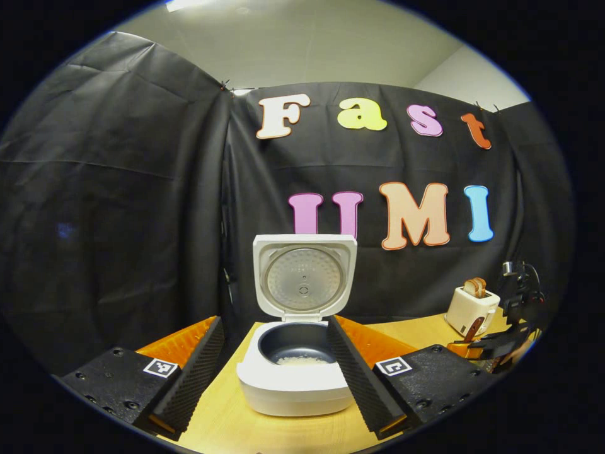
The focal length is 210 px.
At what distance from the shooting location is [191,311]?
596 millimetres

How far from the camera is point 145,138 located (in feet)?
1.302

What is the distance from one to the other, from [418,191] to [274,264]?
26.78 inches

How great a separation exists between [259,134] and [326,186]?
0.466 meters

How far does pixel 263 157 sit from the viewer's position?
0.883 m

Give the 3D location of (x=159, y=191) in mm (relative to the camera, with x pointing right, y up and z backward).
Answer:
(-423, 126, -485)

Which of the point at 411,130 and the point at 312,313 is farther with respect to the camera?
the point at 411,130

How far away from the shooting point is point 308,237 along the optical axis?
433 millimetres

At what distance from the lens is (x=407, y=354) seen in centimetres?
7.3

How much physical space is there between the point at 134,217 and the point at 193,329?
18.66 inches

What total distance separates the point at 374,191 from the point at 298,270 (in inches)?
20.42

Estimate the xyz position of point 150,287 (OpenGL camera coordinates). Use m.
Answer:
(-0.421, -0.197, -0.426)

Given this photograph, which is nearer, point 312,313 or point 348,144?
point 312,313

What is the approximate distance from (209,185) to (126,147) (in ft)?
1.344

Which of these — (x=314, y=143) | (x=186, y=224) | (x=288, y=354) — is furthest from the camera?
(x=314, y=143)

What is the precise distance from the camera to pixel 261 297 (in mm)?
455

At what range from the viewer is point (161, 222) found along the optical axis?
0.490 meters

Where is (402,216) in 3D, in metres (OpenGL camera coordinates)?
(0.403, 0.047, -0.738)

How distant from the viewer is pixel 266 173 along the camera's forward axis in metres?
0.870

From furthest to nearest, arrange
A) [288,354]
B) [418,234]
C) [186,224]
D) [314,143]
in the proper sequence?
[314,143]
[418,234]
[186,224]
[288,354]

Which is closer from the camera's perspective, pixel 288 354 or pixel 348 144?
pixel 288 354

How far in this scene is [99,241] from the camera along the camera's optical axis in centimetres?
27.9

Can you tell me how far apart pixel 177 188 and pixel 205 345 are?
63.5cm
